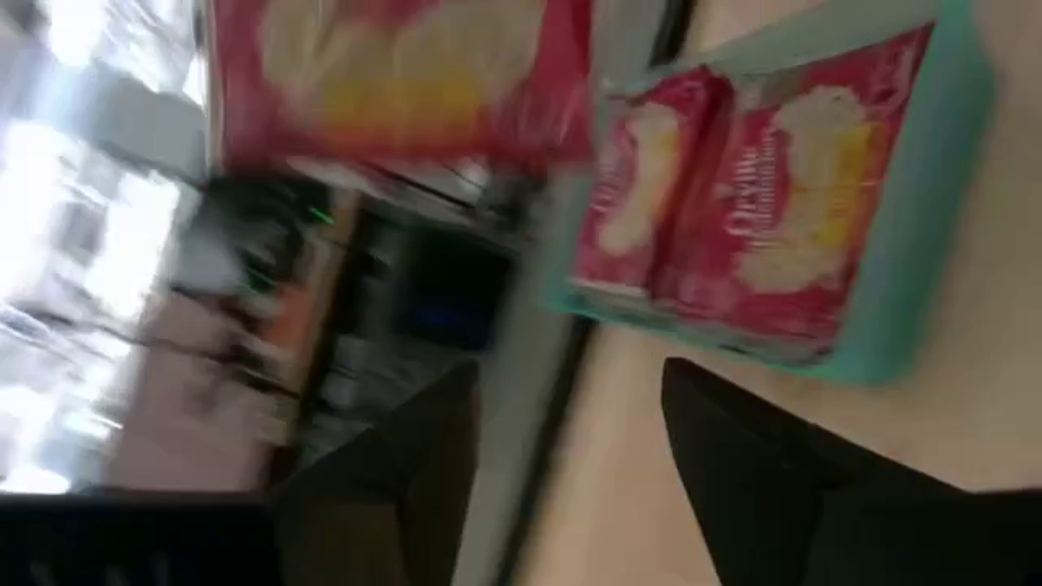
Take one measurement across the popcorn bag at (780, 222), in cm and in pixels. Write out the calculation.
Physical span ≈ 15.8 cm
Endpoints: (742, 349), (832, 57)
Span in the image = √((832 − 742)² + (349 − 57)²) = 306 px
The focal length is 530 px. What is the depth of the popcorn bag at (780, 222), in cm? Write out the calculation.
Depth = focal length × physical span / span in the image = 530 × 15.8 / 306 = 27.4 cm
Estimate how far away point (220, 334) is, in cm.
292.4
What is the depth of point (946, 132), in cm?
22.1
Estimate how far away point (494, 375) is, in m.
2.527
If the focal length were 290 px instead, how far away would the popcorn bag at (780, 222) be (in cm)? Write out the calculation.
Depth = focal length × physical span / span in the image = 290 × 15.8 / 306 = 15.0 cm
